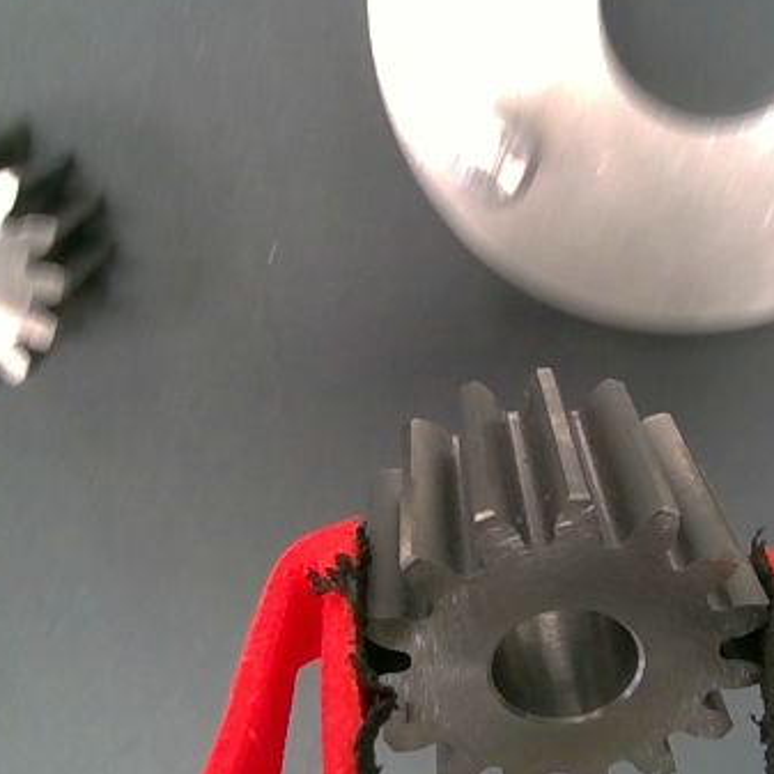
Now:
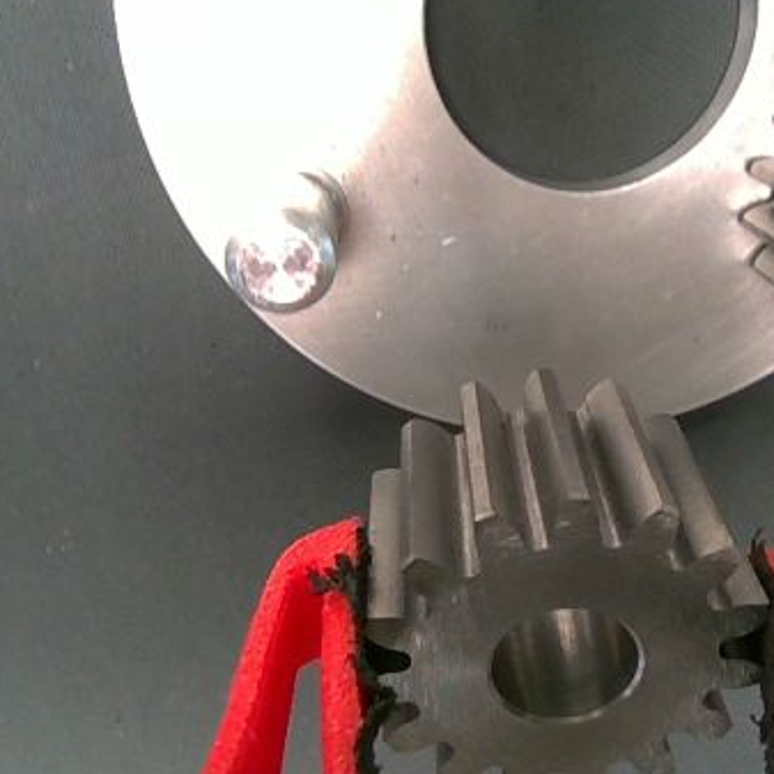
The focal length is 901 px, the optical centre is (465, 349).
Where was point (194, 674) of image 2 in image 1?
hidden
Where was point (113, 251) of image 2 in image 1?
[340, 169]
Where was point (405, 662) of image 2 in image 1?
on the gripper
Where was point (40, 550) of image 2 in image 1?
[255, 410]
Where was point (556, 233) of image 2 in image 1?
[685, 165]
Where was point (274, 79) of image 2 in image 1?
[481, 37]
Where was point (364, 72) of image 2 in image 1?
[548, 33]
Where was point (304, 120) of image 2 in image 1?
[500, 69]
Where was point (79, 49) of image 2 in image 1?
[333, 10]
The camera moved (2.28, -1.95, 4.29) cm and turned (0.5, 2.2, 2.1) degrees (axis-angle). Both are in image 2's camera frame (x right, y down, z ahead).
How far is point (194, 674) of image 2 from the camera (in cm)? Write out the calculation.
Match in image 1: hidden, so can't triangulate
Depth: about 18.4 cm
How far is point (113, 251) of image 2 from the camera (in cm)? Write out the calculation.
Match in image 1: (340, 169)
Lens distortion: small
Without the rotation = (340, 169) rotated by (-0.5, -2.2, -2.1) degrees = (298, 181)
Parallax in x = 298 - 113 = 185 px
Pixels from centre = 298 - 465 = -167 px
Depth = (focal length * move right - pixels from centre * move ahead) / parallax = (901 * 2.28 - (-167) * 4.29) / 185 = (2054.28 - (-716.43)) / 185 = 2770.71 / 185 = 15.0 cm
